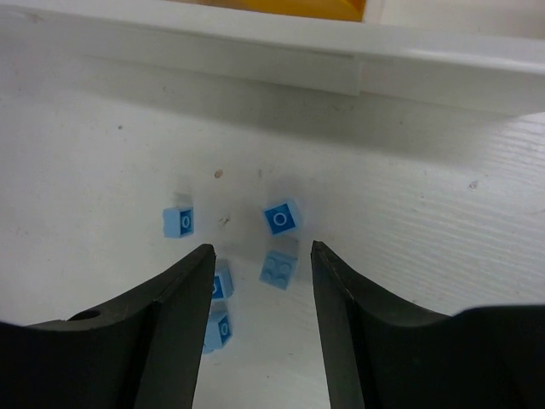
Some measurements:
I need to line up with the pale blue lego at (278, 266). How far sideways (cm)? Answer: right 0.8 centimetres
Is the pale blue lego at (278, 266) beyond where the jaws end up after a 2 centimetres advance along their pointing direction? Write 1 for yes and 0 for no. Answer: 0
